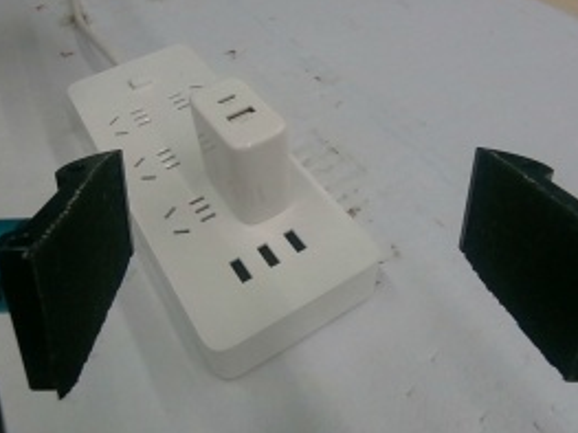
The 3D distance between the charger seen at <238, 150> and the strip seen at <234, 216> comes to 1.8 inches.
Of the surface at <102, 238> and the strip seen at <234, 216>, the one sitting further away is the strip seen at <234, 216>.
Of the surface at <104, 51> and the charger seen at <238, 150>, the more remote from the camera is the surface at <104, 51>.
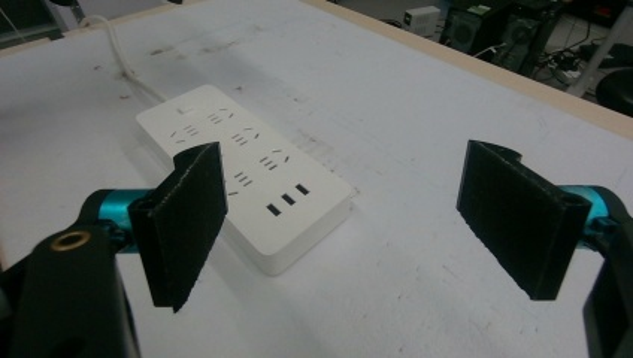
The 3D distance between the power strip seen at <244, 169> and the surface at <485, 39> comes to 61.5 inches.
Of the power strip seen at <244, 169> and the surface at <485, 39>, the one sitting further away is the surface at <485, 39>.
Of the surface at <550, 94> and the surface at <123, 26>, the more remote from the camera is the surface at <123, 26>.
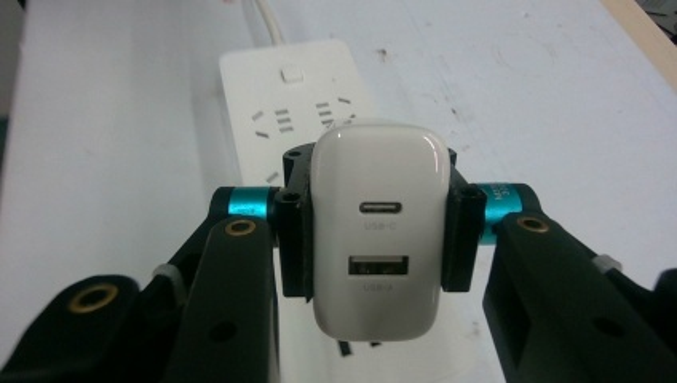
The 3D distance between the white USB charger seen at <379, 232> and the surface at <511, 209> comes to 1.3 inches.
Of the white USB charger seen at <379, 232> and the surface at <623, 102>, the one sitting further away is the surface at <623, 102>.
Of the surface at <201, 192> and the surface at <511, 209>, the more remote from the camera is the surface at <201, 192>.
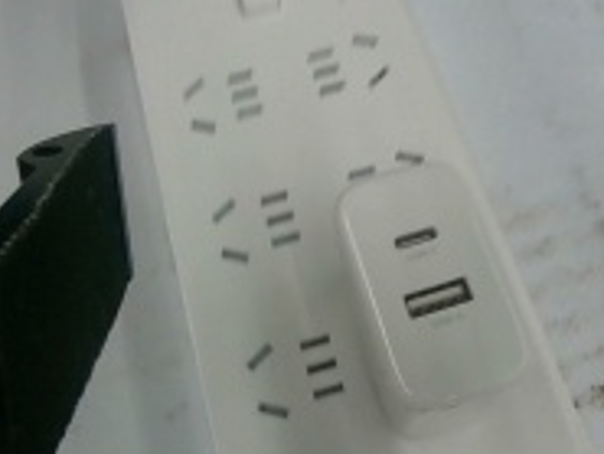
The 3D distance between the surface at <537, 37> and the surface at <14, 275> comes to 8.4 inches.
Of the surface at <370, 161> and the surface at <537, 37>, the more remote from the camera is the surface at <537, 37>.
